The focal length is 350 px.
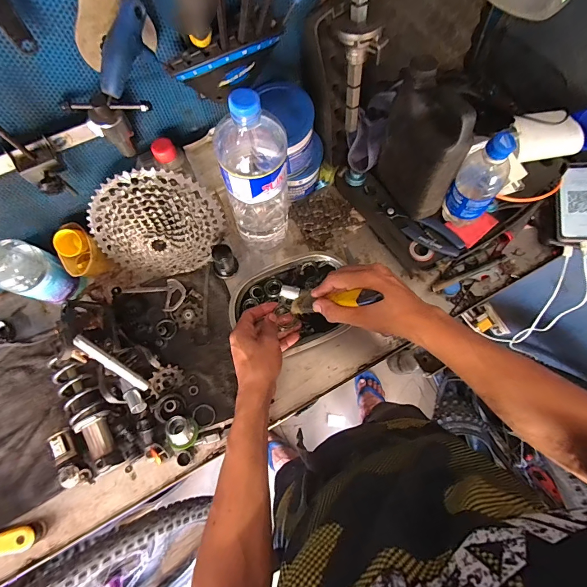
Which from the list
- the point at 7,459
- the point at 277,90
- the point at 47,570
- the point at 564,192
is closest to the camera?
the point at 277,90

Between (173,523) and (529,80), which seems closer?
(529,80)

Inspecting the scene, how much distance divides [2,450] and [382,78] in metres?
0.850

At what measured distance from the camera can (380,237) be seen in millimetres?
638

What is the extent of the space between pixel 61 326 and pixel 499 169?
0.664 meters

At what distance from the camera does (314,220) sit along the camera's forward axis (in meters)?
0.648

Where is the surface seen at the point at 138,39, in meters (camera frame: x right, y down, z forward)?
(-0.148, -0.242, 0.333)

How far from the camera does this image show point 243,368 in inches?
17.74

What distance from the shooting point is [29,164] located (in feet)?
1.276

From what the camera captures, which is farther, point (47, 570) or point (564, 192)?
point (47, 570)

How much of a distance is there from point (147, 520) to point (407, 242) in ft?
2.734

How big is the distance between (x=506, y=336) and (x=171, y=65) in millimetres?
1179

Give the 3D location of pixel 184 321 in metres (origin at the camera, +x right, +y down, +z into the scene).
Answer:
(-0.187, 0.048, 0.601)

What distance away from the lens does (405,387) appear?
54.30 inches

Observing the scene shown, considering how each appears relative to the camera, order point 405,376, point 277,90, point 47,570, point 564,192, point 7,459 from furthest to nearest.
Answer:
point 405,376
point 47,570
point 564,192
point 7,459
point 277,90

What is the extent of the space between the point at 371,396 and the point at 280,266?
2.957ft

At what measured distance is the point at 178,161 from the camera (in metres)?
0.501

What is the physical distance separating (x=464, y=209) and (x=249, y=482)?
0.478 m

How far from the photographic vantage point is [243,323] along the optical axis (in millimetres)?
490

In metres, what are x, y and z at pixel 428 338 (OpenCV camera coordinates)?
(0.162, 0.054, 0.417)

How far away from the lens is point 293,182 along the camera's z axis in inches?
23.52

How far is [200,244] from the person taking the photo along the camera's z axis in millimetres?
576
